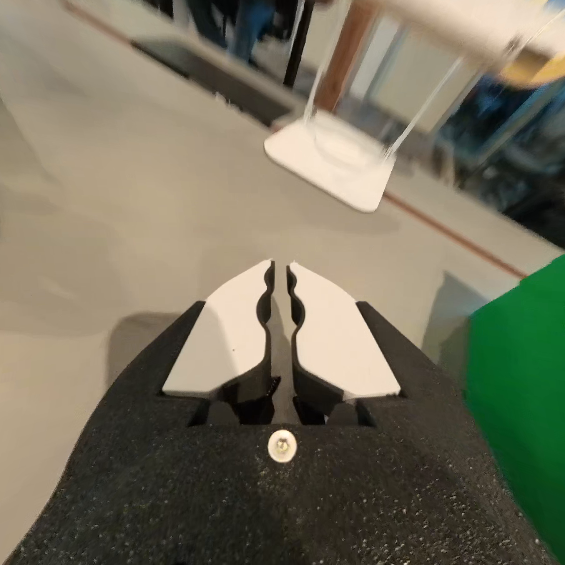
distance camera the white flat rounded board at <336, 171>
32.6 centimeters
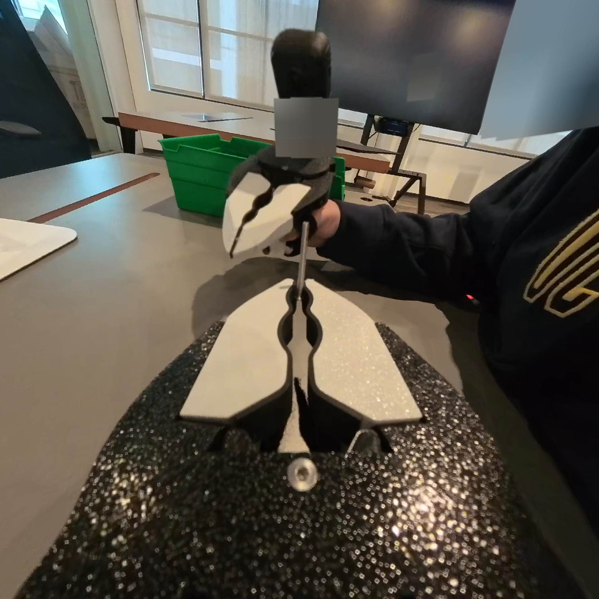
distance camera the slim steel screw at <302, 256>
13.2 centimeters
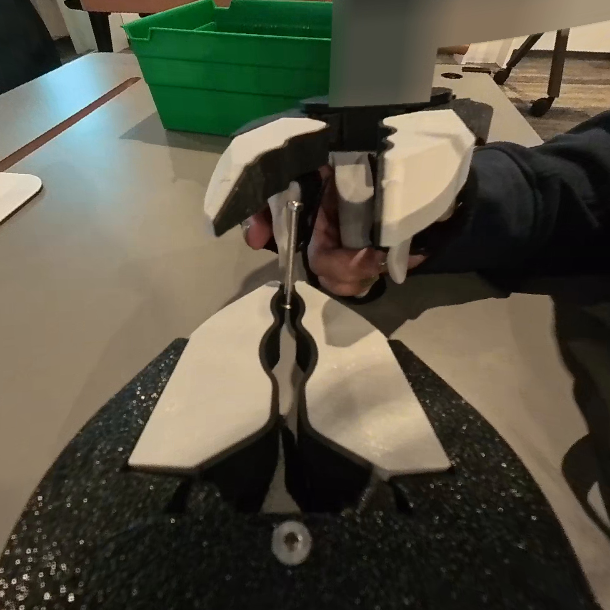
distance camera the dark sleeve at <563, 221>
23.3 centimeters
